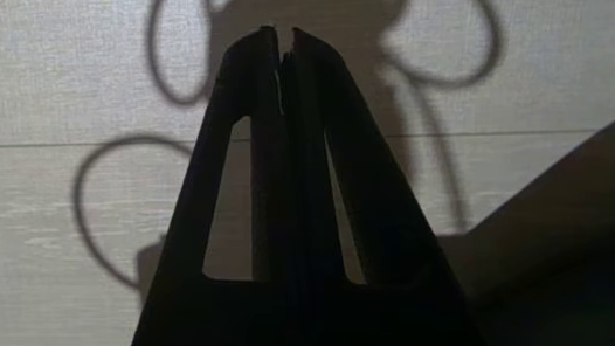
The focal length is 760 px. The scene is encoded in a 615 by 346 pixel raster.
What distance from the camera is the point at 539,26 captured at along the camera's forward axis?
47.3 centimetres

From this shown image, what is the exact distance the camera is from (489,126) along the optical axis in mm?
500

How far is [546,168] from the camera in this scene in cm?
51.7

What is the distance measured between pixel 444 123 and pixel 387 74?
0.051 m

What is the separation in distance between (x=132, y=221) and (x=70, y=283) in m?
0.067

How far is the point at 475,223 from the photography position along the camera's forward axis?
530mm

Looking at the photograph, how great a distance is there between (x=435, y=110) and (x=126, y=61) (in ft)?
0.644

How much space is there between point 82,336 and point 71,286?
0.137 feet

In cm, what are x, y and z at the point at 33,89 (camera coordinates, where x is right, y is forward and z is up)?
(-17.3, 46.0, 5.2)

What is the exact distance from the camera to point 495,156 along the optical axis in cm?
50.9

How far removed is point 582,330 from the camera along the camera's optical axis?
18.98 inches

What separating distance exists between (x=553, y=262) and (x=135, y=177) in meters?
0.289

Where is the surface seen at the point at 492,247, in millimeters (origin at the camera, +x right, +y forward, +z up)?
(123, 539, -48)

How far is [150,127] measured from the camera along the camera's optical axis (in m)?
0.478

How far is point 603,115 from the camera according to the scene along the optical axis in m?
0.504

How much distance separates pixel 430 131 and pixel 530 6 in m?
0.097

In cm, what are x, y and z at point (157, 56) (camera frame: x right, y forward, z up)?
(-9.3, 45.8, 7.2)

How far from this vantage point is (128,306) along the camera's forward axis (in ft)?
1.760
